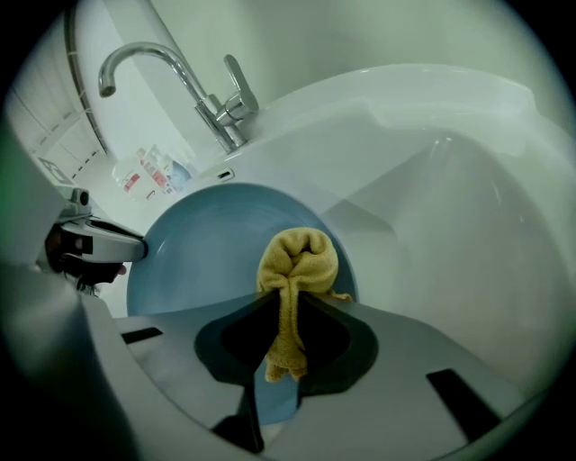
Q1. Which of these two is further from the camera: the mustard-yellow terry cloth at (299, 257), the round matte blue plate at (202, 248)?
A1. The round matte blue plate

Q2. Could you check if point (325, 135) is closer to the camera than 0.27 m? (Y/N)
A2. Y

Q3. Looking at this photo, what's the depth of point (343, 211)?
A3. 0.160 m

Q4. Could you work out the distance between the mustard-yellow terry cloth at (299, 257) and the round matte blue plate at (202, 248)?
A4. 0.109 m

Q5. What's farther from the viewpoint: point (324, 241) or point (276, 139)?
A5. Point (276, 139)

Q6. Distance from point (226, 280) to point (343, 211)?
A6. 0.155 m

